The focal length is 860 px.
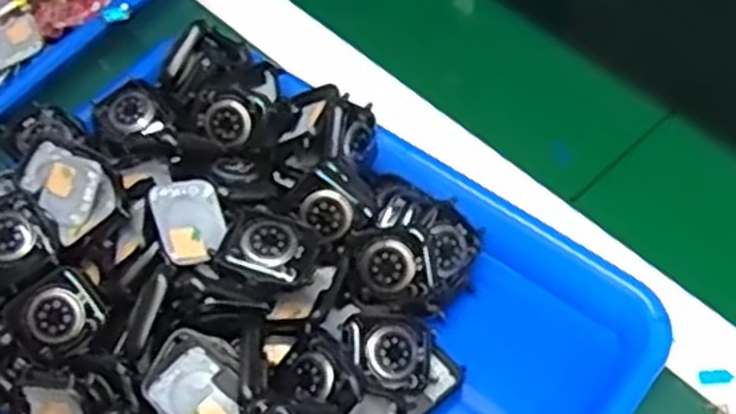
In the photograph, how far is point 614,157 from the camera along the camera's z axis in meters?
0.951

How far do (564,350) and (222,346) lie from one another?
16.3 centimetres

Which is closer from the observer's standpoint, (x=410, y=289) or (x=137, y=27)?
(x=410, y=289)

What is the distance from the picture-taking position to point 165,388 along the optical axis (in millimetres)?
372

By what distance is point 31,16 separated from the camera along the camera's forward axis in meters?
0.549

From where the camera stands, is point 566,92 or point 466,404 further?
point 566,92

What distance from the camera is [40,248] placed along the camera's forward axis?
40.9 centimetres

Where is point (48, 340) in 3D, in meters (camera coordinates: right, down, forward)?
(-0.146, 0.061, 0.398)

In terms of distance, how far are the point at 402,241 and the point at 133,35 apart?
0.910 feet

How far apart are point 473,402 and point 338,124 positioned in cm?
15.1

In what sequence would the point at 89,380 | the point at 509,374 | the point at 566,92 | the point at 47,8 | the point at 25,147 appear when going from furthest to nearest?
the point at 566,92
the point at 47,8
the point at 25,147
the point at 509,374
the point at 89,380

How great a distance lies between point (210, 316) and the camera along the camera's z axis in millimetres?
377

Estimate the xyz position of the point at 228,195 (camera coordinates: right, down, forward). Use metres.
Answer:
(-0.066, -0.005, 0.414)

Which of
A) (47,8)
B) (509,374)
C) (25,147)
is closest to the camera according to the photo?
(509,374)

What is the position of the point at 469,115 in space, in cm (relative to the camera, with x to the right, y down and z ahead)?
(11.5, -10.3, 98.1)

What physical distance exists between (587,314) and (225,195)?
0.185m

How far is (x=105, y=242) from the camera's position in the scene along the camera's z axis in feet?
1.369

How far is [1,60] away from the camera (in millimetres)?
532

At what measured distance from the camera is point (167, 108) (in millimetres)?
471

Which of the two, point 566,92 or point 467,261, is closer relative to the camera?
point 467,261

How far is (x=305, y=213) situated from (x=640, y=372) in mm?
172

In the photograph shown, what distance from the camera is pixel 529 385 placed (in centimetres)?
40.9

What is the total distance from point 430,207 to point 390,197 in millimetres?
23
